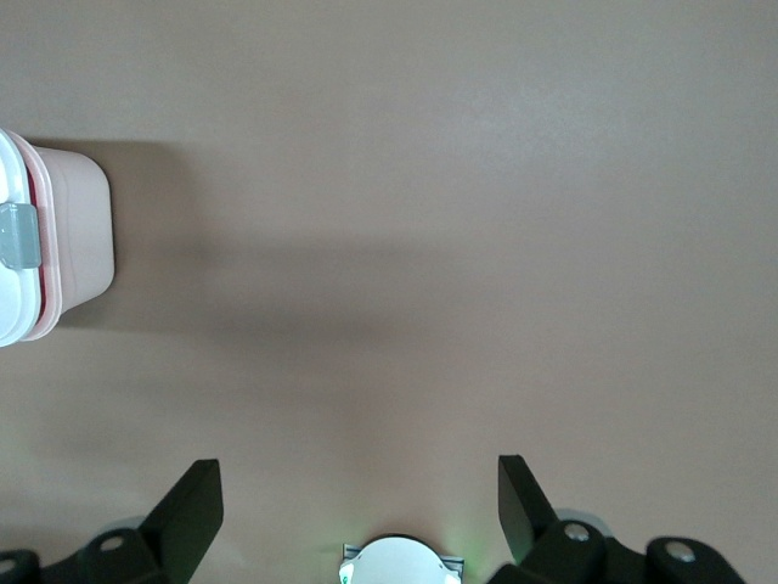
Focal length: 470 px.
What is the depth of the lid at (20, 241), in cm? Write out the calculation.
Physical size ≈ 19.2 cm
Opposite edges: (20, 157), (20, 338)
Size in pixels = 338 - 157 = 181 px
Distance from the camera = focal length * physical size / size in pixels = 470 * 19.2 / 181 = 49.9 cm
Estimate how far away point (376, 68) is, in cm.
56.1
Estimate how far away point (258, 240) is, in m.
0.631
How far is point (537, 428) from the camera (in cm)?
65.5
